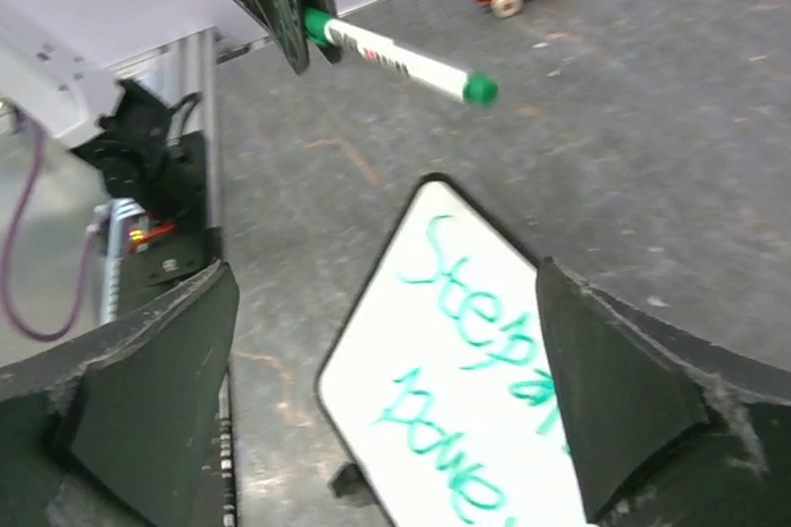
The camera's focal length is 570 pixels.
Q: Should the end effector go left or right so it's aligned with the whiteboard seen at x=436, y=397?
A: right
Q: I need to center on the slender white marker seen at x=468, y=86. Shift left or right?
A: right
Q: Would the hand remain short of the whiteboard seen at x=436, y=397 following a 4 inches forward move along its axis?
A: no
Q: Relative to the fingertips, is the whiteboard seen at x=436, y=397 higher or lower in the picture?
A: lower
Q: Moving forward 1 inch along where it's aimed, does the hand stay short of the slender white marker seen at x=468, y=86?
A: yes
